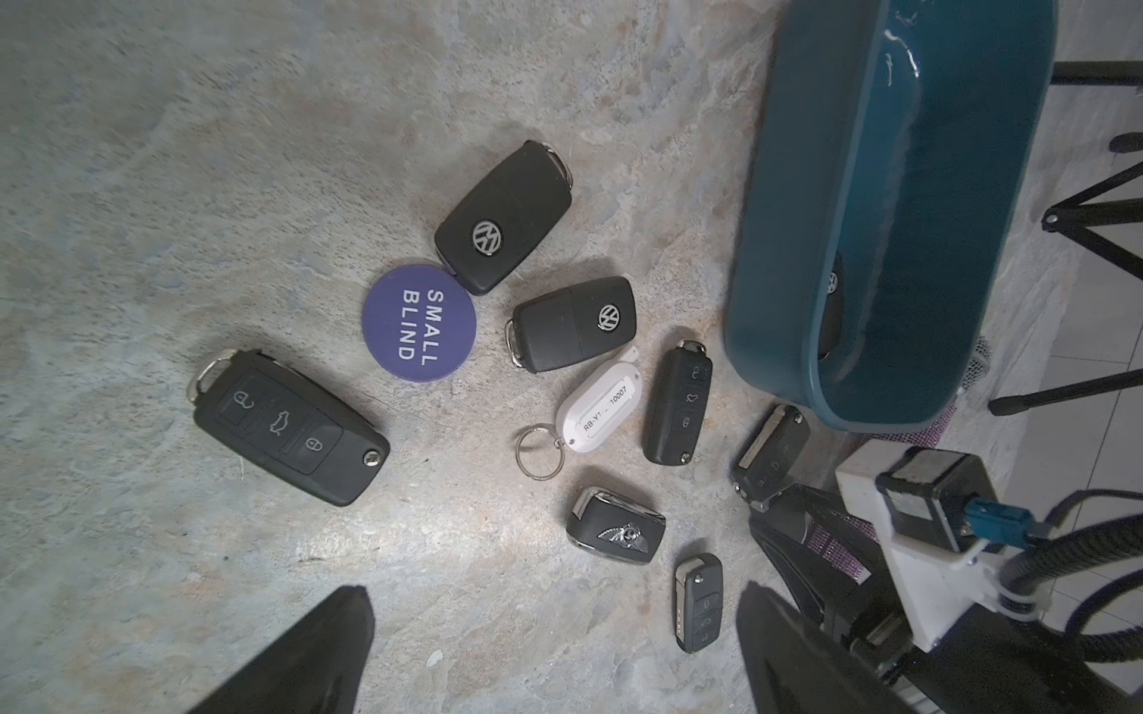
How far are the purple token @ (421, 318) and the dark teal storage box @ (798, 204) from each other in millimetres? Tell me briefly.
~188mm
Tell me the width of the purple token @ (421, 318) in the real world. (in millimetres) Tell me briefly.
About 46mm across.
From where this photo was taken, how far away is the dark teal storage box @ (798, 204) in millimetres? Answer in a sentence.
It's roughly 197mm from the lens.
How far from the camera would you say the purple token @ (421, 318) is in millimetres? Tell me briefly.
About 170mm.
